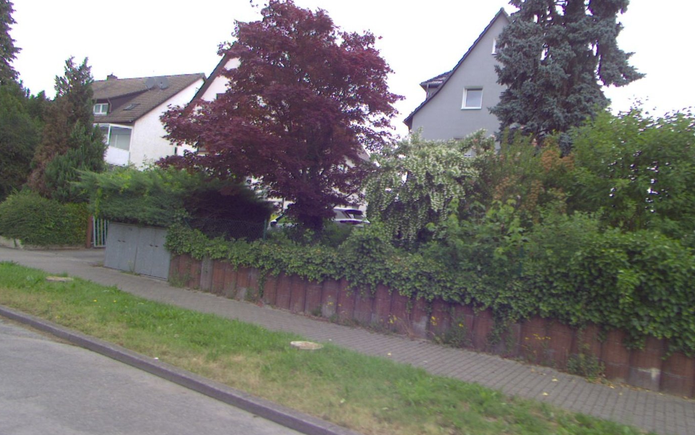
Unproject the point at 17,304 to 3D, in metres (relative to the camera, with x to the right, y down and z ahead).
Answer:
(-4.94, 1.27, 7.64)

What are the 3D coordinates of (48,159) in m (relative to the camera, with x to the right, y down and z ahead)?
(-10.34, -1.88, 17.93)

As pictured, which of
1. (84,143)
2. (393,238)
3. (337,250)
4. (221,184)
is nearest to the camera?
(393,238)

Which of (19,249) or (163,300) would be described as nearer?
(163,300)

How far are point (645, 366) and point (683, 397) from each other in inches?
22.4

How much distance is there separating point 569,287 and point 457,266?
1.95 m

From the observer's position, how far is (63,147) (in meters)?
18.2

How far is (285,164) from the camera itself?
11.2 meters

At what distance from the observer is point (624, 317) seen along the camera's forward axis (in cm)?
663

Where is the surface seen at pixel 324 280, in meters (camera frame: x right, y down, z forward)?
(-0.45, 1.19, 9.66)

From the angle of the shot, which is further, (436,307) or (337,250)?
(337,250)

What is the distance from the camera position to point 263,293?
10.7m

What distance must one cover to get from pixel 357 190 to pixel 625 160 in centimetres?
636

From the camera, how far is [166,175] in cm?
1322

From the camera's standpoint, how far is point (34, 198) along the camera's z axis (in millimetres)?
16999

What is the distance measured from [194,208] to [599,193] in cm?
954

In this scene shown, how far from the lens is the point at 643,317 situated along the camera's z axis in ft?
21.3

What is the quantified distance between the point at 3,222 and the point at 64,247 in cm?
193

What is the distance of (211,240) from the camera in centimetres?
1360

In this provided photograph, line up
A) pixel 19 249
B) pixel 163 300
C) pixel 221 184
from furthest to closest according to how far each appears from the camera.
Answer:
pixel 19 249
pixel 221 184
pixel 163 300

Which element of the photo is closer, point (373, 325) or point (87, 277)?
point (373, 325)

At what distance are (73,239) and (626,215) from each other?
1710 cm

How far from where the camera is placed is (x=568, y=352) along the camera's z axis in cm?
715
